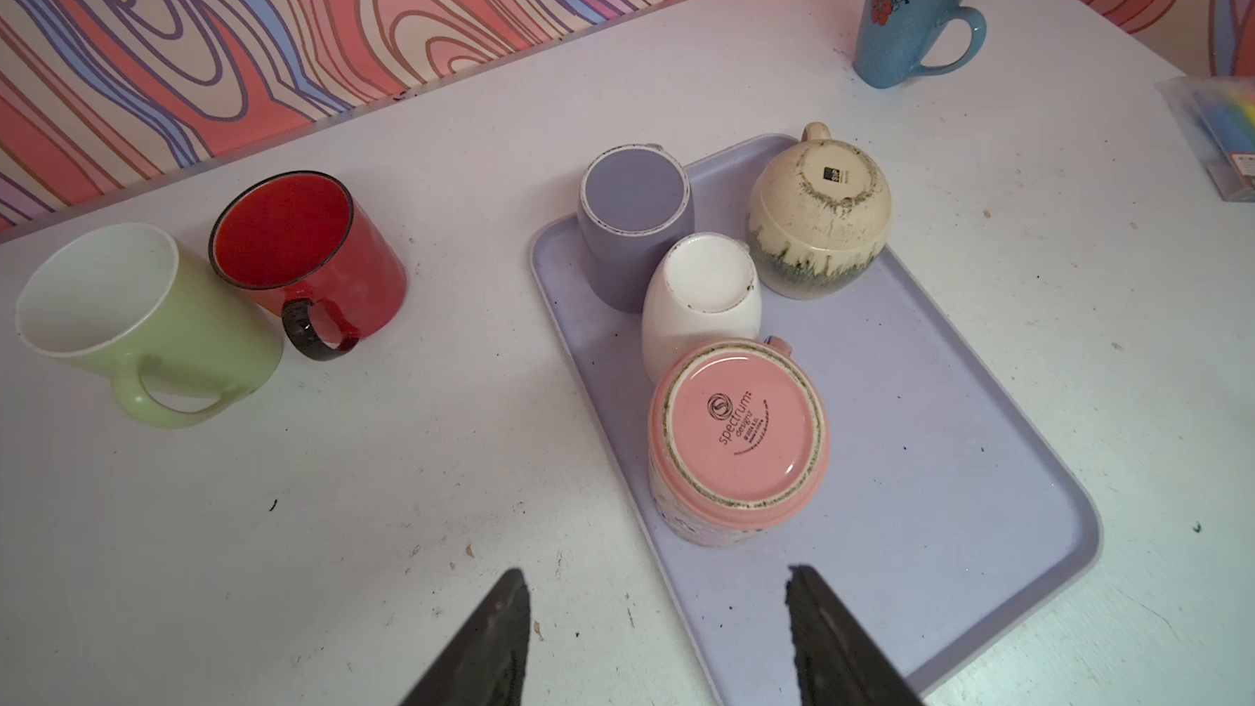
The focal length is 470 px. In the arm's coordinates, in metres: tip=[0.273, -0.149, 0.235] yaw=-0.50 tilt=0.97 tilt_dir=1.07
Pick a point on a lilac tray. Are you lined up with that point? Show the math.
Lilac tray: at (947, 525)
Going straight down, the gripper lands at: (653, 605)
Error right in the picture ≈ 0.193 m
Error up in the picture ≈ 0.041 m
Picture right, in the arm's axes = (cos(yaw), sin(yaw)) = (cos(-0.50), sin(-0.50)) = (0.878, -0.479)
Picture up, in the arm's axes = (-sin(yaw), cos(yaw)) = (0.479, 0.878)
Move = error right × picture right + error up × picture up = 0.193 × (0.878, -0.479) + 0.041 × (0.479, 0.878) = (0.189, -0.056) m
Target = tip + move = (0.273, -0.149) + (0.189, -0.056) = (0.462, -0.205) m
Distance to move = √(0.189² + (-0.056)²) = 0.197 m
Lined up (within 0.02 m)? 0.197 ≥ 0.02, so no
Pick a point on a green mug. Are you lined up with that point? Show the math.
Green mug: at (138, 331)
Going straight down, the gripper lands at: (653, 605)
Error right in the picture ≈ -0.284 m
Error up in the picture ≈ 0.125 m
Picture right, in the arm's axes = (cos(yaw), sin(yaw)) = (cos(-0.50), sin(-0.50)) = (0.878, -0.479)
Picture up, in the arm's axes = (-sin(yaw), cos(yaw)) = (0.479, 0.878)
Move = error right × picture right + error up × picture up = -0.284 × (0.878, -0.479) + 0.125 × (0.479, 0.878) = (-0.189, 0.246) m
Target = tip + move = (0.273, -0.149) + (-0.189, 0.246) = (0.084, 0.097) m
Distance to move = √((-0.189)² + 0.246²) = 0.310 m
Lined up (within 0.02 m)? 0.310 ≥ 0.02, so no
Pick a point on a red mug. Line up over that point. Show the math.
Red mug: at (301, 250)
Going straight down, the gripper lands at: (653, 605)
Error right in the picture ≈ -0.266 m
Error up in the picture ≈ 0.222 m
Picture right, in the arm's axes = (cos(yaw), sin(yaw)) = (cos(-0.50), sin(-0.50)) = (0.878, -0.479)
Picture up, in the arm's axes = (-sin(yaw), cos(yaw)) = (0.479, 0.878)
Move = error right × picture right + error up × picture up = -0.266 × (0.878, -0.479) + 0.222 × (0.479, 0.878) = (-0.127, 0.322) m
Target = tip + move = (0.273, -0.149) + (-0.127, 0.322) = (0.146, 0.173) m
Distance to move = √((-0.127)² + 0.322²) = 0.346 m
Lined up before the move (within 0.02 m)? 0.346 ≥ 0.02, so no
